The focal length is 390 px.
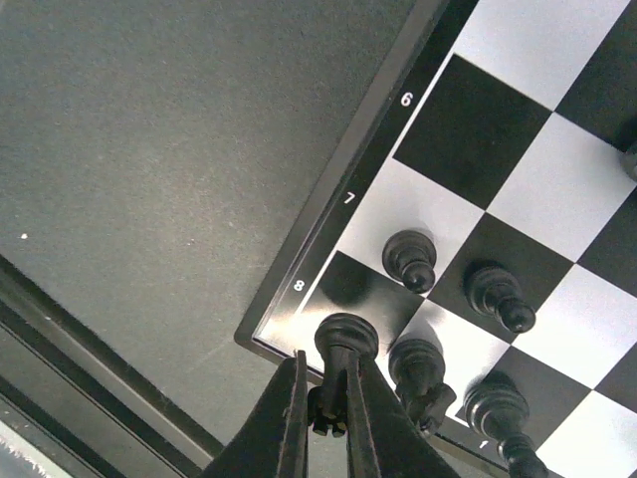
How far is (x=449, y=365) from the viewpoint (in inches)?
4.99

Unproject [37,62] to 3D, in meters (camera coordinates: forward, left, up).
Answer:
(0.127, 0.091, 0.059)

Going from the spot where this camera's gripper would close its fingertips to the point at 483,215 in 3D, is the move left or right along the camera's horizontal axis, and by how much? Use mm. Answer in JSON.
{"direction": "right", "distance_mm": 46}

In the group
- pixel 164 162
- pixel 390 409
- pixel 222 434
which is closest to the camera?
pixel 390 409

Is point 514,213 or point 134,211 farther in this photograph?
point 134,211

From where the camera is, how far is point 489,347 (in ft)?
0.406

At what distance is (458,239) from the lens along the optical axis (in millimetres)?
116

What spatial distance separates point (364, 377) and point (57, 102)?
133mm

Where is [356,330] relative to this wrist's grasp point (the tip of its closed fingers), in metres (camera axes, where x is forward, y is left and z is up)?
(0.015, -0.009, 0.008)

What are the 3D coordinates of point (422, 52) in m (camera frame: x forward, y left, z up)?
(0.104, -0.029, 0.050)

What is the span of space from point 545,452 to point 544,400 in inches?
0.83

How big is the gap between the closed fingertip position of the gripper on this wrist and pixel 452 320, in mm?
49

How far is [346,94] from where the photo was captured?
0.398 feet

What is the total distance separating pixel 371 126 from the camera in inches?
4.33

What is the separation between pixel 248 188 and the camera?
132 mm

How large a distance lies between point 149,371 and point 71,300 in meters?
0.041

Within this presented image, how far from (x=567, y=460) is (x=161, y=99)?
18.3 cm

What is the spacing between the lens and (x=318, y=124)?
12.4 cm

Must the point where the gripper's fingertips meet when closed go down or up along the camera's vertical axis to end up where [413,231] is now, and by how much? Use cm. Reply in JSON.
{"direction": "up", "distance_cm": 3.6}

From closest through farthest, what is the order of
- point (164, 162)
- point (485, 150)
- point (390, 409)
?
point (390, 409)
point (485, 150)
point (164, 162)

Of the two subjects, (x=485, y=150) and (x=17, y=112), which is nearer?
(x=485, y=150)

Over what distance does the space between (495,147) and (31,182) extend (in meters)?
0.155

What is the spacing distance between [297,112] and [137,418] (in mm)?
140

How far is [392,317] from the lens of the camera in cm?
12.4

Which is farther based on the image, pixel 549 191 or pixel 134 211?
pixel 134 211

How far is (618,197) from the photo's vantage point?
109 mm

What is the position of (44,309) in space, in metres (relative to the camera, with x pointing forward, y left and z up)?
(0.151, 0.106, -0.027)
